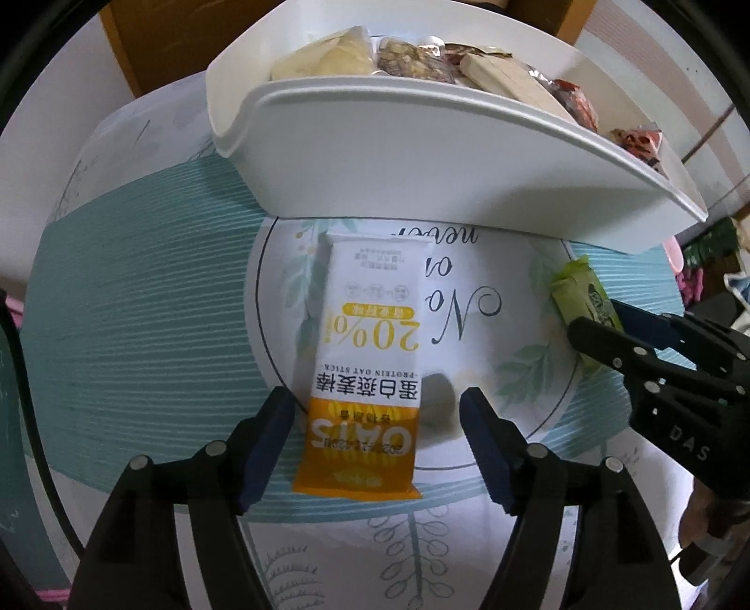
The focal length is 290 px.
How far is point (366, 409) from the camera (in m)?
0.105
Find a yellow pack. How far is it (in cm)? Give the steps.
Location: (363, 414)
Edge pixels: (315, 364), (420, 370)
Size in the image = √((420 - 315)² + (370 - 364)²) = 105 px
Actual size ≈ 4.1 cm
Distance = focal length · actual size / size in the image = 290 · 4.1 / 105 = 11.3 cm
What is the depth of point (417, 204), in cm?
12.8
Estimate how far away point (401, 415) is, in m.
0.105
